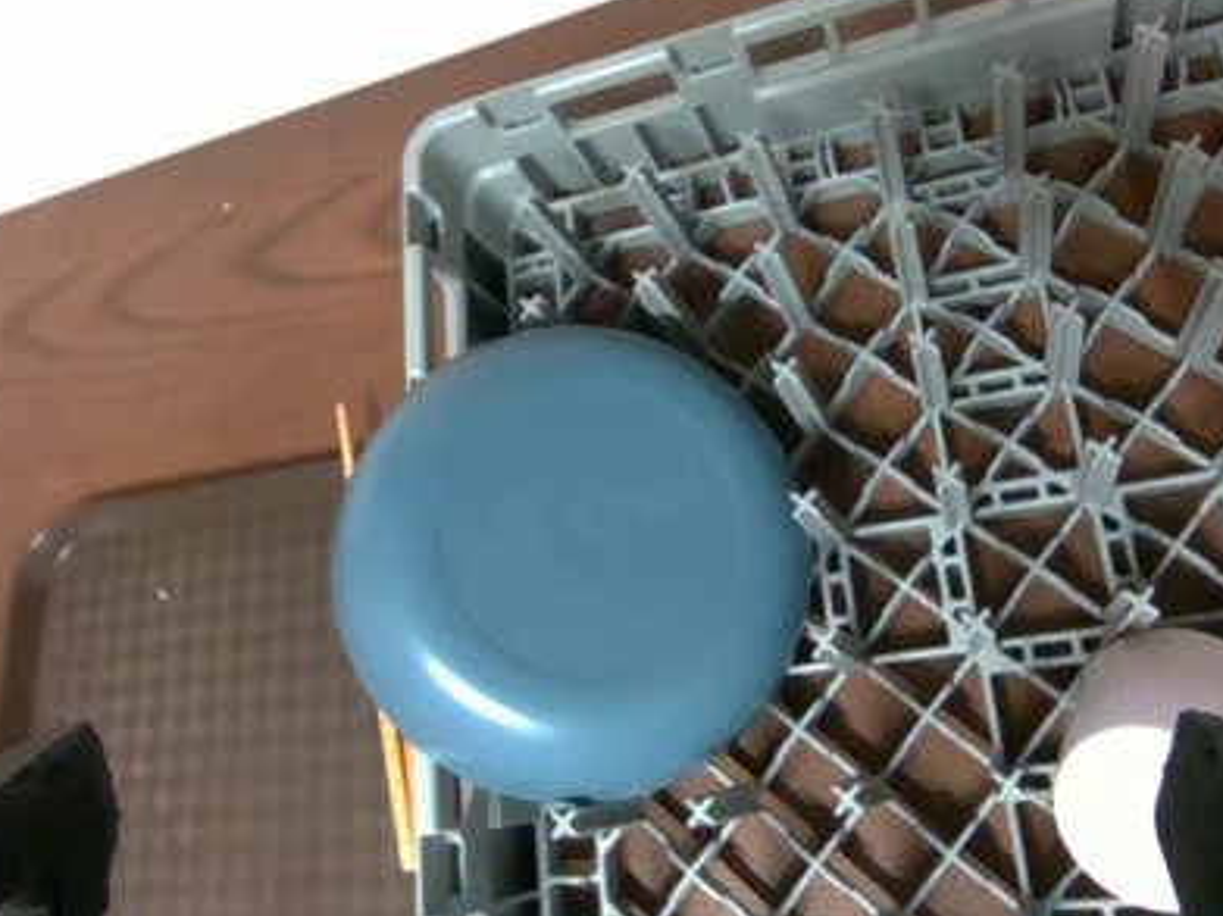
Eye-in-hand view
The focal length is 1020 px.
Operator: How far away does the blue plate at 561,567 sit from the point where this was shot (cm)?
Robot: 37.9 centimetres
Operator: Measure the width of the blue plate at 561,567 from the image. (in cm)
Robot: 18.3 centimetres
